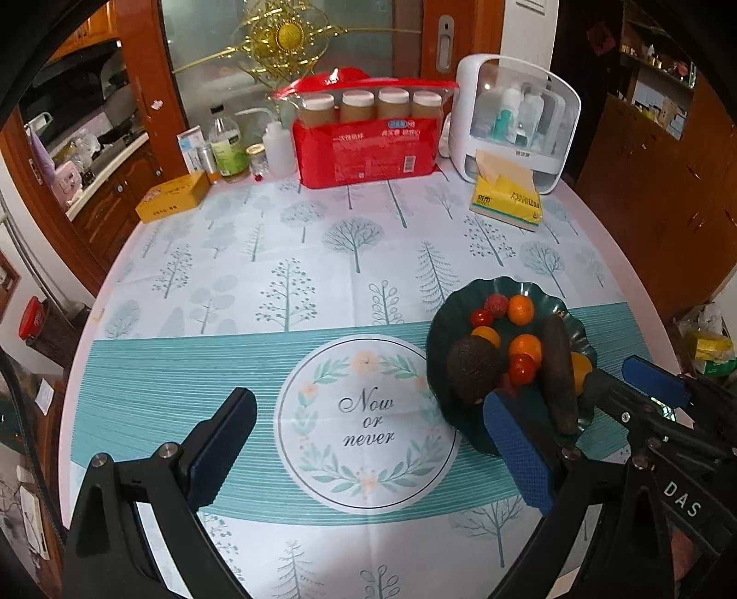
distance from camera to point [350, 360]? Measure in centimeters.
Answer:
The camera is 32.1 cm from point [350, 360].
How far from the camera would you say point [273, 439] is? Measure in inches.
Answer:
Looks like 10.6 in.
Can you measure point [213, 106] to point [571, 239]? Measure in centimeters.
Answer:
Close to 86.2 cm.
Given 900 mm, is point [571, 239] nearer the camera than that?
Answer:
yes
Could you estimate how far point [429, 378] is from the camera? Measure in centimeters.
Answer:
I'd say 27.8 cm.
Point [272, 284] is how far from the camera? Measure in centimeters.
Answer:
38.4 cm.
